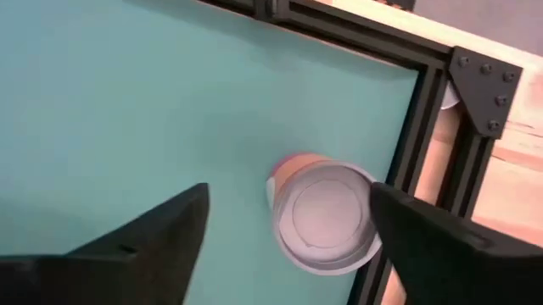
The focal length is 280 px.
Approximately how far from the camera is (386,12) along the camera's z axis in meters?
0.23

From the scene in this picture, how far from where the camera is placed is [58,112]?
0.730 ft

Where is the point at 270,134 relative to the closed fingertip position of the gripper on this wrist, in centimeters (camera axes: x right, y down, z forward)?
(-1.0, -3.2, 12.1)

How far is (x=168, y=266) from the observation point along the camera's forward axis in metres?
0.07

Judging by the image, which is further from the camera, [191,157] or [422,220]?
[191,157]

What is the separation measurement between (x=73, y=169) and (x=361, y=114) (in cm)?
24.3

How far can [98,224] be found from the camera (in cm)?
22.8

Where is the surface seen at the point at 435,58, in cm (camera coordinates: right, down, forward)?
(13.7, -7.7, 22.5)

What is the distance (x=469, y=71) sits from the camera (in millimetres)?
220

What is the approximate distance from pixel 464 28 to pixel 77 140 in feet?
1.13

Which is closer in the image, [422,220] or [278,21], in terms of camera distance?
[422,220]

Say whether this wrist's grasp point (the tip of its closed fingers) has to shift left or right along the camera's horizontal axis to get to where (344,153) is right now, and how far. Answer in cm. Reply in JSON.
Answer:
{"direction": "right", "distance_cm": 5.2}

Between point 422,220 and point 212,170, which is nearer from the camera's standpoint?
point 422,220

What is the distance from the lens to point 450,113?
0.24 m

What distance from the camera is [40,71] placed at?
22.1 cm

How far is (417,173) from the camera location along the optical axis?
22.7 centimetres

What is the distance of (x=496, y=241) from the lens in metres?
0.06

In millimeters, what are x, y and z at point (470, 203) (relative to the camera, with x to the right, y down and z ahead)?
(170, 45, 231)

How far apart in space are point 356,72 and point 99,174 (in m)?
0.23

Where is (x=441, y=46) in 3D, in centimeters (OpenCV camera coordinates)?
(14.0, -8.5, 22.2)

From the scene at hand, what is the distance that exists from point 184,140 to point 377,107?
0.16 m

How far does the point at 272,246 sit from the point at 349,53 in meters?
0.17

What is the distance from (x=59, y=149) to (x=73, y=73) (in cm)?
6.3

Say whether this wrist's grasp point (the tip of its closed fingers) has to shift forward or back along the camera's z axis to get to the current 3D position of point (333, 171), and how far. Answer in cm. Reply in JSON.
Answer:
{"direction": "forward", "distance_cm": 4.4}

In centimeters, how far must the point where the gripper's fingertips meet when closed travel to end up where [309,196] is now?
4.8
